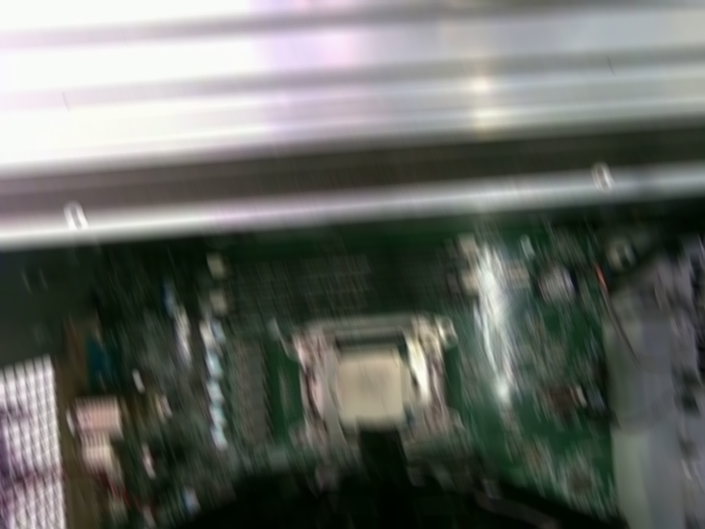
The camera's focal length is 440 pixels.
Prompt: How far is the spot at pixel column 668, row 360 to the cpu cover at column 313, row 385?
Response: roughly 8.9 inches

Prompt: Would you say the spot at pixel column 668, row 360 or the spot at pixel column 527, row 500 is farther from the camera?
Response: the spot at pixel column 668, row 360

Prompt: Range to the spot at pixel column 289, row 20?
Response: roughly 10.9 inches

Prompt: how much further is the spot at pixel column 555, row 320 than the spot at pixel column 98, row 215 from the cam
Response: roughly 6.0 inches

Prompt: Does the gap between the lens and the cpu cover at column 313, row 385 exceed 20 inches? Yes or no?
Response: no

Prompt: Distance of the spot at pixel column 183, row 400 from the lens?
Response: roughly 10.2 inches

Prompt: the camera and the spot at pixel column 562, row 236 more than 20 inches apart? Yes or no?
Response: no

